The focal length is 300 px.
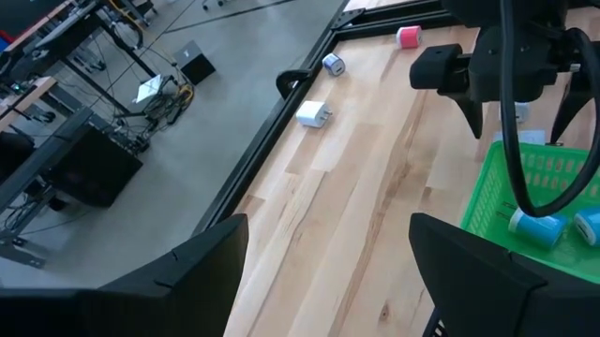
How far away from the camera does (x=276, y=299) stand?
0.370m

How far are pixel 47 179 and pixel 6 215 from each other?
876mm

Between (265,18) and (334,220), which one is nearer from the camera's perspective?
(334,220)

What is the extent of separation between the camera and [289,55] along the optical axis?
265.7 centimetres

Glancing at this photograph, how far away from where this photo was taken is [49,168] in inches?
83.38

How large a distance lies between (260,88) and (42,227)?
2.447 m

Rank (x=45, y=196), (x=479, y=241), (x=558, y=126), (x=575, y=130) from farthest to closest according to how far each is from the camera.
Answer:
(x=45, y=196) > (x=575, y=130) > (x=558, y=126) > (x=479, y=241)

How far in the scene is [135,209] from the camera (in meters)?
2.301

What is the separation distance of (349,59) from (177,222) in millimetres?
1753

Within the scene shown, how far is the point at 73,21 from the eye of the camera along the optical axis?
2590mm

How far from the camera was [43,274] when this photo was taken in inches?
92.12

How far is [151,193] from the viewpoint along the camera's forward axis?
2.335m

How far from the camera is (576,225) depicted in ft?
0.875

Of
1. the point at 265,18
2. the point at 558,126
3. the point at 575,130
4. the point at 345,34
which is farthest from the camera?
the point at 265,18

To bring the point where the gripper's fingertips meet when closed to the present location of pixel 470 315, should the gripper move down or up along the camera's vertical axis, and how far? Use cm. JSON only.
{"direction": "down", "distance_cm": 1.7}

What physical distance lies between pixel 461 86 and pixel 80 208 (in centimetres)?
326.6

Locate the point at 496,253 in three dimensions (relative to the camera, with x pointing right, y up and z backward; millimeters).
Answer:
(47, -20, -73)

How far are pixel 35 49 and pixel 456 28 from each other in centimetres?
338.3

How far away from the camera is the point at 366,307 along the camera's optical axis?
1.043 feet

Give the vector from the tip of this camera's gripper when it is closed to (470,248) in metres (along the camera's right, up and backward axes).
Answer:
(0.032, 0.000, 0.034)

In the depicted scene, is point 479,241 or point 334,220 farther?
point 334,220

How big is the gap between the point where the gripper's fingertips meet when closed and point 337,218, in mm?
293

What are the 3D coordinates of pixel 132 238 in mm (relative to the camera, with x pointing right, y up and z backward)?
(-1187, -468, -2104)

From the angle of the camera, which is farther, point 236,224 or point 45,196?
point 45,196

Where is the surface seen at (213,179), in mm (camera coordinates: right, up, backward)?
(-617, -55, -2097)

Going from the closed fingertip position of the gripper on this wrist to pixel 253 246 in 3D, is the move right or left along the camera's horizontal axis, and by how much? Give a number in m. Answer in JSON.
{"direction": "left", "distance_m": 0.080}

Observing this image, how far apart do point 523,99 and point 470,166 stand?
0.136m
